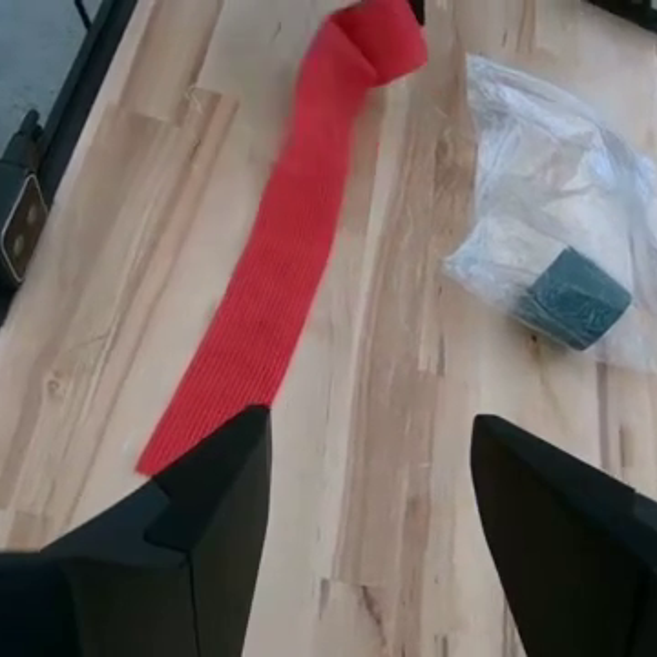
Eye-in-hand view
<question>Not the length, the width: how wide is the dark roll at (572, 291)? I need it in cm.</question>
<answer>Close to 5.4 cm.</answer>
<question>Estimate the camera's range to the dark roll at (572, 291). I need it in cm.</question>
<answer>About 36.1 cm from the camera.</answer>
